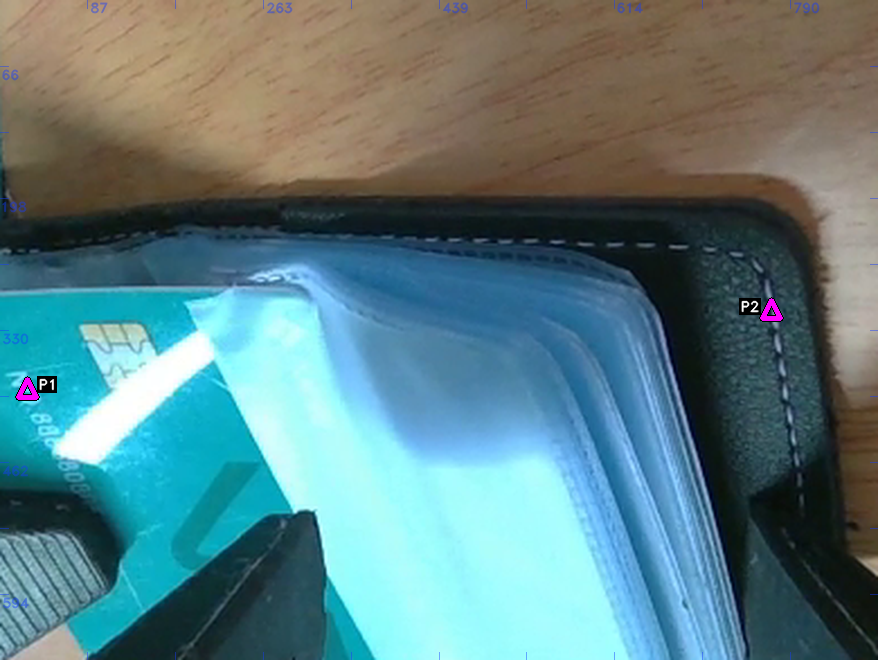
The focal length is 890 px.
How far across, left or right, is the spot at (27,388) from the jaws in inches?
left: 2.5 inches
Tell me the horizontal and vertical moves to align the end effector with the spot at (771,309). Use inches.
right: 0.8 inches, then up: 1.3 inches
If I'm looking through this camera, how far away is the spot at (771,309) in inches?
roughly 3.0 inches
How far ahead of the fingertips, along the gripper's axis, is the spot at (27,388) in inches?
roughly 0.8 inches
